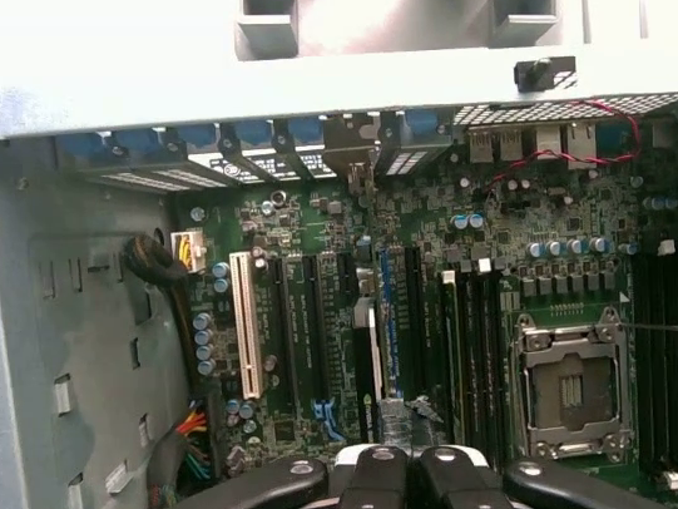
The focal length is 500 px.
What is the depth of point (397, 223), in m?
0.30
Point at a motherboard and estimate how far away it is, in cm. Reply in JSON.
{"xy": [456, 300], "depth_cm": 30.0}
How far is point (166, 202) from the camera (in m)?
0.29
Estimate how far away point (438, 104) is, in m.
0.15
